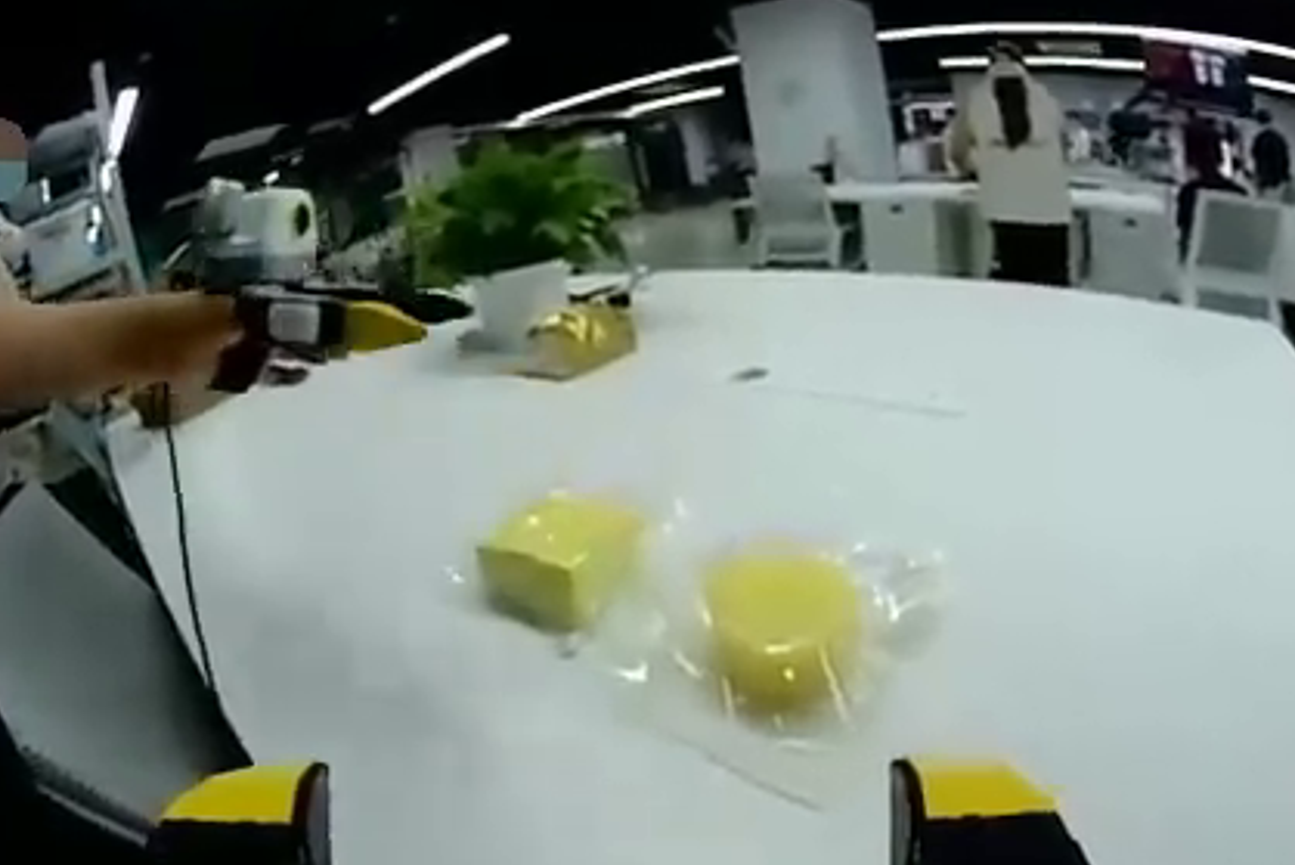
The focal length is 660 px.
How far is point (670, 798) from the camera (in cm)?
25.5
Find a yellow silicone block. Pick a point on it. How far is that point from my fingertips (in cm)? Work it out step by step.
Where the fingertips would meet: at (661, 753), depth ≈ 12.8 cm
Yellow silicone block: at (556, 562), depth ≈ 36.3 cm
Forward = object depth - fingertip depth = 36.3 - 12.8 = 23.5 cm
Right of the fingertips ≈ -4.0 cm
Down from the fingertips ≈ -1.2 cm
Total distance = √(forward² + right² + down²) = √(23.5² + (-4.0)² + (-1.2)²) = 23.9 cm
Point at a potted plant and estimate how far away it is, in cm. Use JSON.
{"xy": [528, 215], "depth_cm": 88.7}
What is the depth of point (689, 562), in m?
0.413
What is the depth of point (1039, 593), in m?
0.306
